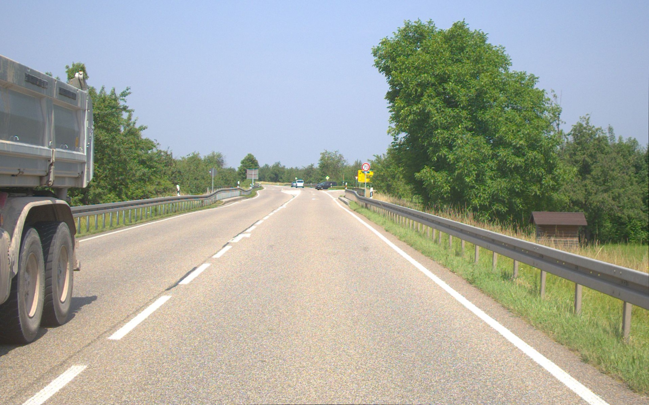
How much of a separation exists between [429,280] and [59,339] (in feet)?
26.2

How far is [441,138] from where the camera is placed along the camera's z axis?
177 feet

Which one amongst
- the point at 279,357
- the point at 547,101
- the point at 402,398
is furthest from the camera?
the point at 547,101

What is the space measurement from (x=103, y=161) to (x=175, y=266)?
269 inches

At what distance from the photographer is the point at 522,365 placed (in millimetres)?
9652

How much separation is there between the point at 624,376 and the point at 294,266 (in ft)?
38.5

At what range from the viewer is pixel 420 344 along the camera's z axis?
10833mm

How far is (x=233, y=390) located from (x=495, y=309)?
6.09 meters

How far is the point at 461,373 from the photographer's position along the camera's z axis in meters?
9.27

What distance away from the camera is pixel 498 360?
9.92 metres

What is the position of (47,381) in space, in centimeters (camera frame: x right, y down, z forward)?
(-205, 136, 864)

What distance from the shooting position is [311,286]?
16.5 m

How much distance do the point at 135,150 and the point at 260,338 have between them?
134ft

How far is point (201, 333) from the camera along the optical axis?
1145 centimetres

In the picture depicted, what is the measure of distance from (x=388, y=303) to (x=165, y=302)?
2.75 m

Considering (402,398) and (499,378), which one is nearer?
(402,398)

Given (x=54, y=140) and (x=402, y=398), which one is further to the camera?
(x=54, y=140)

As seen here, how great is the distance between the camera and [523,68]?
190ft

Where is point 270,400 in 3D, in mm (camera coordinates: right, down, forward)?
(-361, 1390, 8012)

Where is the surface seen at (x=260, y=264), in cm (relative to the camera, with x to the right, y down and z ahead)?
(-109, 117, 2056)

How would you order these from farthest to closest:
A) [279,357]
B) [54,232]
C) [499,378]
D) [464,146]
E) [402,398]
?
[464,146], [54,232], [279,357], [499,378], [402,398]

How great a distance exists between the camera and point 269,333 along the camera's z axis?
11455 millimetres

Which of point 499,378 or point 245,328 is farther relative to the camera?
point 245,328
